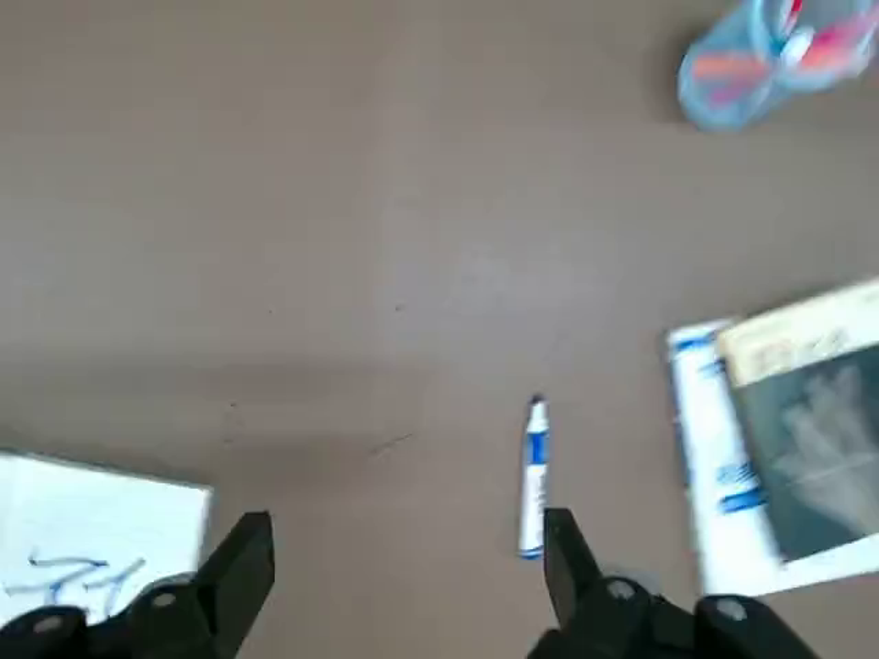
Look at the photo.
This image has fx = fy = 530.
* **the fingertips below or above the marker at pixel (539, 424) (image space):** below
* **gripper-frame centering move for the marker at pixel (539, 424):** 0.090 meters right and 0.058 meters down
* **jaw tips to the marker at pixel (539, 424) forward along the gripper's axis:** 0.291 meters
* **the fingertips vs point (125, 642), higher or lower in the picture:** higher
